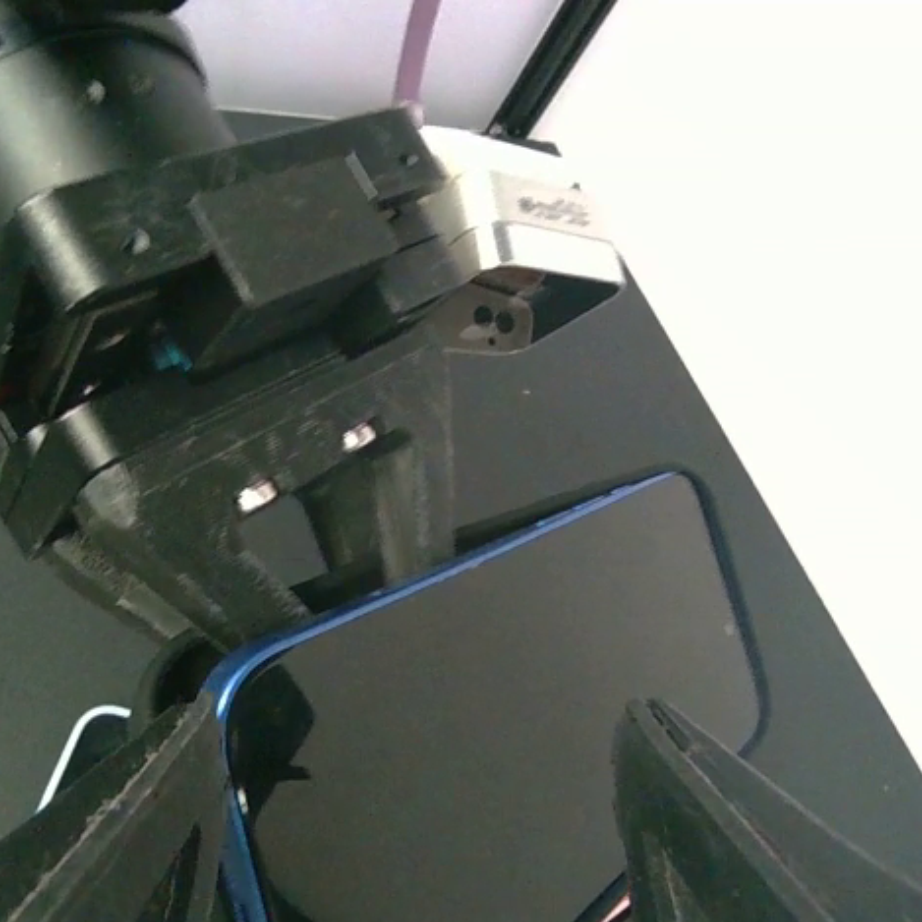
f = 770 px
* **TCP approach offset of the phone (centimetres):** 2
